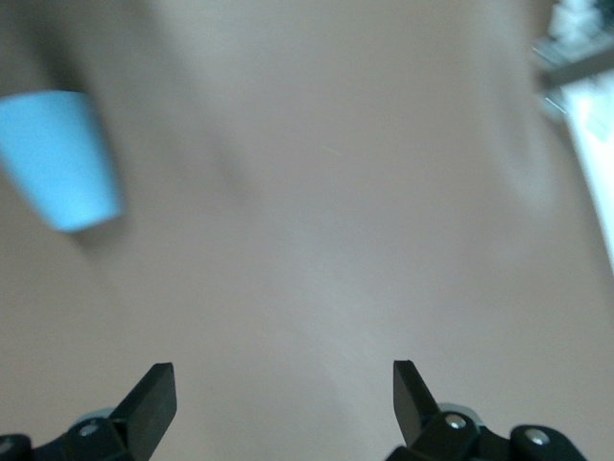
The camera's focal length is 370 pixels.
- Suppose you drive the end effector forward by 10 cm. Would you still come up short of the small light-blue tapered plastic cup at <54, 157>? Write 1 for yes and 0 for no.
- 1
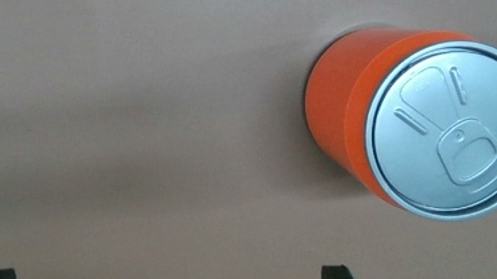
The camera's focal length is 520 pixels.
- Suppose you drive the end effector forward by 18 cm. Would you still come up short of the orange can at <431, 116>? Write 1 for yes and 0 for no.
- 1
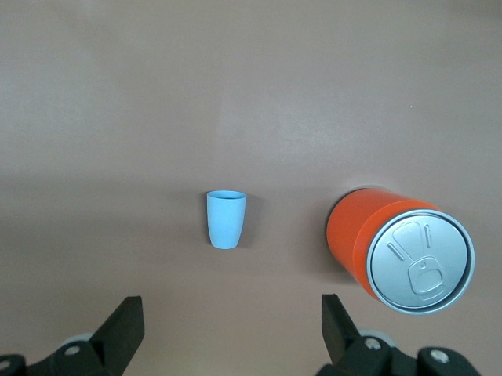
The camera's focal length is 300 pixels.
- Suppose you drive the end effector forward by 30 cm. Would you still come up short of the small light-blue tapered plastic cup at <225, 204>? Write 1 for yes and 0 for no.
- 1
